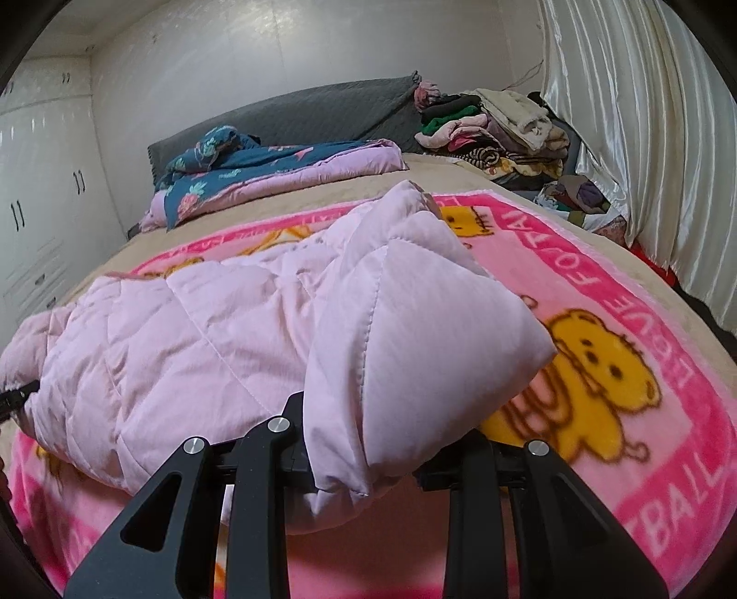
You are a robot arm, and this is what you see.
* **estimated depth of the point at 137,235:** 131 cm
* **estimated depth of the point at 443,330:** 7 cm
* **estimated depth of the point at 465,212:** 51 cm
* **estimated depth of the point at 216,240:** 64 cm
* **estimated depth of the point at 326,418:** 7 cm
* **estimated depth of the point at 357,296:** 8 cm
